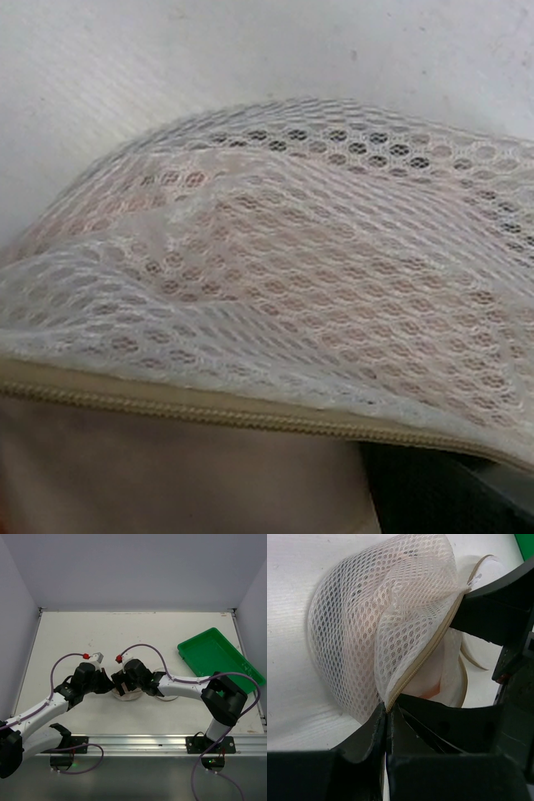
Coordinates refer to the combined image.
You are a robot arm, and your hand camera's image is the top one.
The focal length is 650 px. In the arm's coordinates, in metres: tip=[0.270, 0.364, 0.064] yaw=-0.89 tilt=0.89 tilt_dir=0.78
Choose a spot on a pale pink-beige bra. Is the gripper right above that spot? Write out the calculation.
Pale pink-beige bra: at (160, 517)
Going straight down, the gripper lands at: (166, 405)
Gap right in the picture ≈ -0.001 m
Gap up in the picture ≈ -0.024 m
Picture right, in the arm's axes = (cos(yaw), sin(yaw)) = (cos(-0.89), sin(-0.89)) = (0.629, -0.777)
Picture up, in the arm's axes = (-sin(yaw), cos(yaw)) = (0.777, 0.629)
Move = gap right × picture right + gap up × picture up = -0.001 × (0.629, -0.777) + (-0.024) × (0.777, 0.629) = (-0.019, -0.014) m
Target = tip + move = (0.270, 0.364) + (-0.019, -0.014) = (0.251, 0.350) m
Length of the move = √((-0.019)² + (-0.014)²) = 0.024 m
Lined up (within 0.02 m)? 0.024 ≥ 0.02, so no
